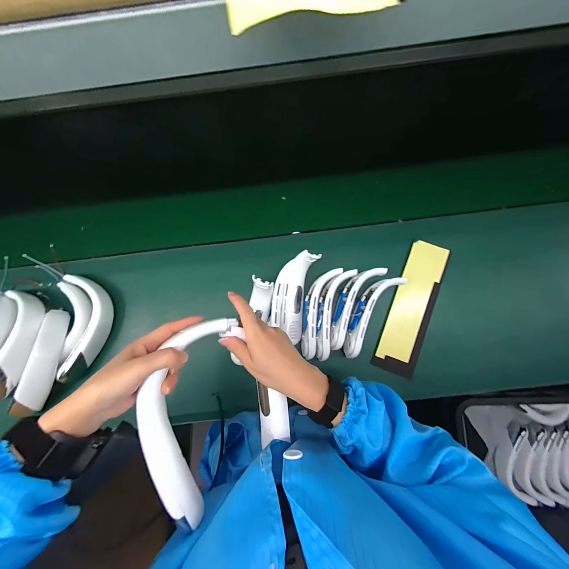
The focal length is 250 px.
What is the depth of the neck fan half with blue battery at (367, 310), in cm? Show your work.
Endpoints: (398, 277), (346, 357)
Actual size ≈ 20.4 cm
Size in pixels = √((398 − 346)² + (357 − 277)²) = 95 px
Depth = focal length × actual size / size in pixels = 250 × 20.4 / 95 = 53.7 cm
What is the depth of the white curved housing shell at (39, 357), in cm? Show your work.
Endpoints: (65, 310), (21, 417)
Actual size ≈ 23.0 cm
Size in pixels = √((65 − 21)² + (417 − 310)²) = 116 px
Depth = focal length × actual size / size in pixels = 250 × 23.0 / 116 = 49.6 cm
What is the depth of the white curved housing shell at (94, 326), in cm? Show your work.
Endpoints: (73, 274), (71, 382)
Actual size ≈ 23.6 cm
Size in pixels = √((73 − 71)² + (382 − 274)²) = 108 px
Depth = focal length × actual size / size in pixels = 250 × 23.6 / 108 = 54.6 cm
